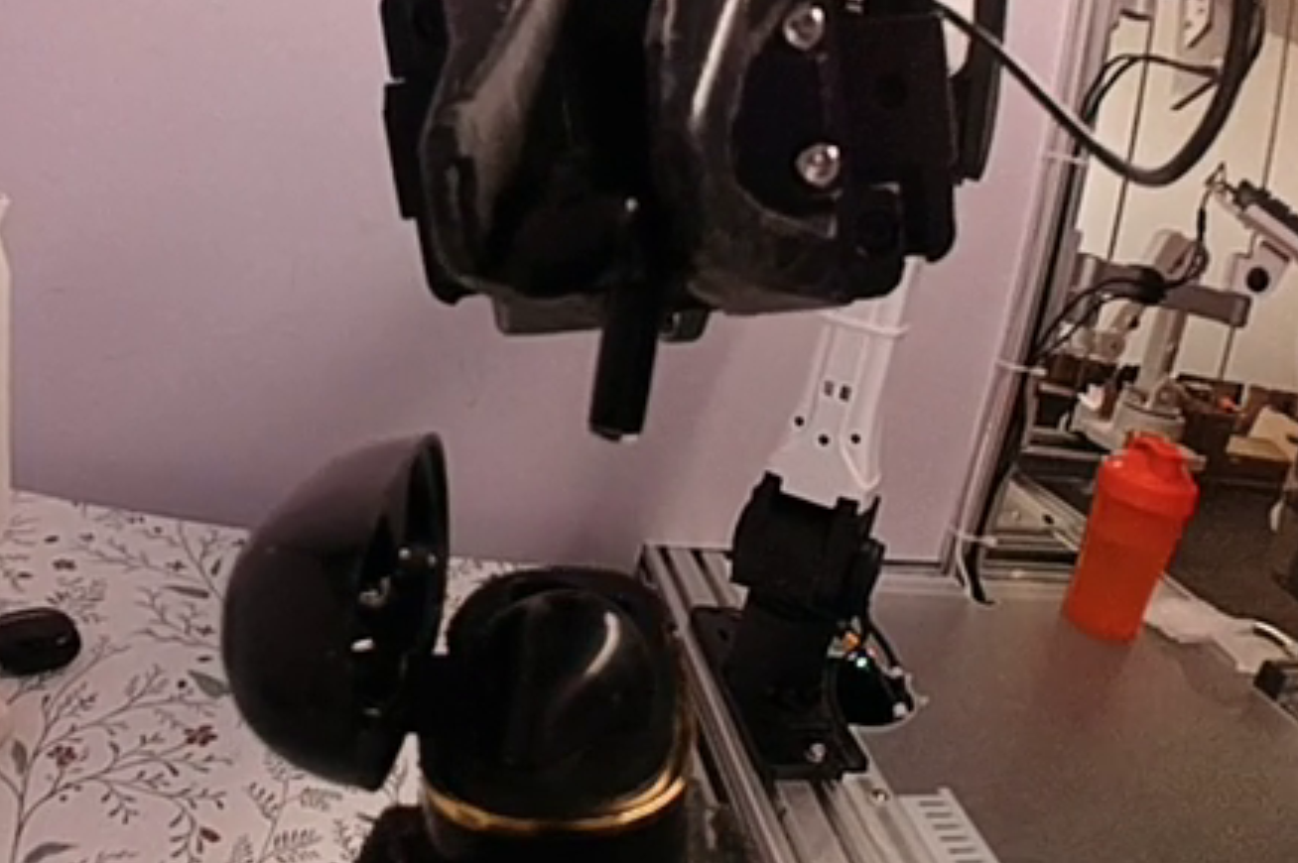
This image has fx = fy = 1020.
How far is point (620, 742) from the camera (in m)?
0.070
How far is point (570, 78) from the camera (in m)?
0.137
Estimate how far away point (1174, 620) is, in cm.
78.6
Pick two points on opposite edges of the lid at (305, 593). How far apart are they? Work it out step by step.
Actual size ≈ 1.8 cm
Edge pixels: (229, 578), (439, 620)
Size in the image = √((439 - 229)² + (620 - 578)²) = 214 px
